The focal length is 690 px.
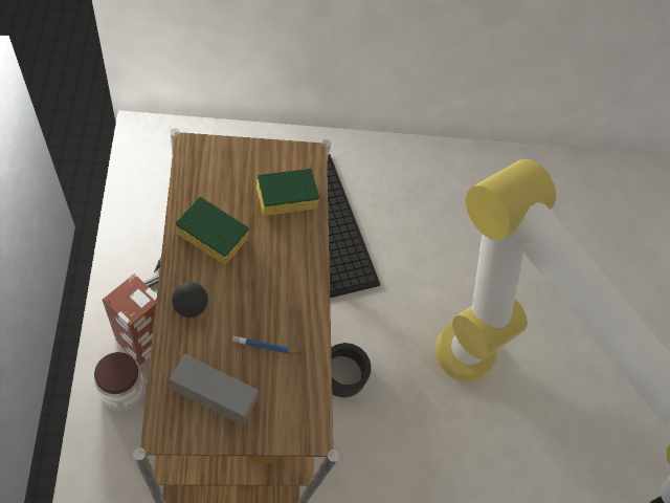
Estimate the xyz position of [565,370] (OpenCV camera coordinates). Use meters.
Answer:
(0.500, 0.257, 1.490)

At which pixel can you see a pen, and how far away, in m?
(263, 345), 0.953 m

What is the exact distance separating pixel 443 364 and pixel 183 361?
2.266 ft

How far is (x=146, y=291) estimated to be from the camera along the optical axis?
1.22m

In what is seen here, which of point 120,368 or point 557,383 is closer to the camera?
point 120,368

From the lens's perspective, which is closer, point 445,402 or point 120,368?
point 120,368

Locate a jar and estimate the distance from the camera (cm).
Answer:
[119, 381], 121.8 cm

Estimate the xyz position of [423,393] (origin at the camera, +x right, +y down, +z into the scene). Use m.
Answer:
(0.182, 0.292, 1.416)

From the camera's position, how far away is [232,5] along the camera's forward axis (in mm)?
1371

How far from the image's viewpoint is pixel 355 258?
1525 mm

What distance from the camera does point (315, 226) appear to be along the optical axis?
1.07 metres

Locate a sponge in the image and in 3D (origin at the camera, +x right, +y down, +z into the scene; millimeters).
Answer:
(287,192), at (-73, -90, 1049)

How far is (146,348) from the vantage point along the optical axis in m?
1.32

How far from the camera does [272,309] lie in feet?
3.25

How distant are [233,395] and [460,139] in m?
1.09

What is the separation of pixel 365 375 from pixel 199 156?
55.4 centimetres

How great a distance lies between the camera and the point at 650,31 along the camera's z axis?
145.5 cm

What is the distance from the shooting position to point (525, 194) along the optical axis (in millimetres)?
1060

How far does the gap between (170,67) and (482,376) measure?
0.95 m

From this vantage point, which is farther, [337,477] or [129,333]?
[337,477]
